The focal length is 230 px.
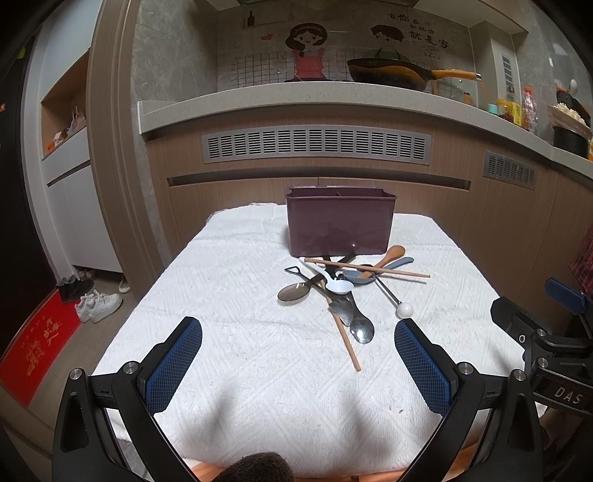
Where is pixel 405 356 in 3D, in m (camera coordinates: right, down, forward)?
(0.051, 0.051, 0.092)

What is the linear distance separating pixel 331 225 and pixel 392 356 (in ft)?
0.74

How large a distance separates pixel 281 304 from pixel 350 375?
137 millimetres

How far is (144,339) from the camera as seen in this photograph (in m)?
0.24

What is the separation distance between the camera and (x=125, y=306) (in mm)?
1000

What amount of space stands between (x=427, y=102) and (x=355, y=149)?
230mm

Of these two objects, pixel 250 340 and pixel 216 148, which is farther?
pixel 216 148

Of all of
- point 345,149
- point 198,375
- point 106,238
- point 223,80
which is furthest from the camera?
point 106,238

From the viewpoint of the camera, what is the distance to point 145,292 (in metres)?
0.66

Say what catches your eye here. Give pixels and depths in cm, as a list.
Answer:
- metal spoon (361, 328): 25.7 cm
- white towel (230, 356): 22.9 cm
- wooden chopstick (371, 268): 34.7 cm
- white ball-ended stirrer (405, 310): 26.3 cm
- maroon divided caddy (339, 226): 37.4 cm

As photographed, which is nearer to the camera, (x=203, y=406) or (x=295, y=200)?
(x=203, y=406)

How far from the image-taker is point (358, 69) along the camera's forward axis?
58.5 cm

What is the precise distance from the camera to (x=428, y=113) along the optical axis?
0.41 m

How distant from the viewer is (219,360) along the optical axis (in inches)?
8.81

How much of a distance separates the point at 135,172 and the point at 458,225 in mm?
957

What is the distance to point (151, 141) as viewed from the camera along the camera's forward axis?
20.79 inches

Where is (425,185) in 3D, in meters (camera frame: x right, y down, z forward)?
(0.340, -0.172, 0.523)

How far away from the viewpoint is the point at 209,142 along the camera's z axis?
52.9 centimetres
